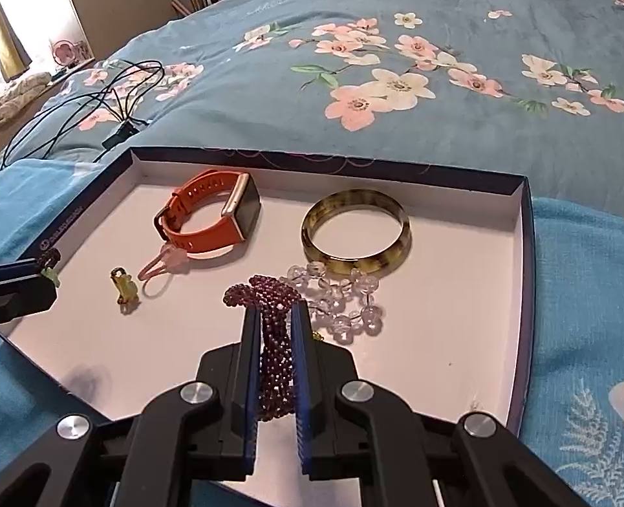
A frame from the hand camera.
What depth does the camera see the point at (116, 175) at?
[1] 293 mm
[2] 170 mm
1
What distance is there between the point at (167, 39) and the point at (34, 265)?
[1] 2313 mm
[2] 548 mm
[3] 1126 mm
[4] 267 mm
3
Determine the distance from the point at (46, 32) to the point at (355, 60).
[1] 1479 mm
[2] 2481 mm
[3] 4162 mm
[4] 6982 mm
2
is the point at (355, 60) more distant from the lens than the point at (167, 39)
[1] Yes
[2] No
2
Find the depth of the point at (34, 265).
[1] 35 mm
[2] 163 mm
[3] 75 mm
2
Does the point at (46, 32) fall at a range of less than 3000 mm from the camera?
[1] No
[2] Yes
2
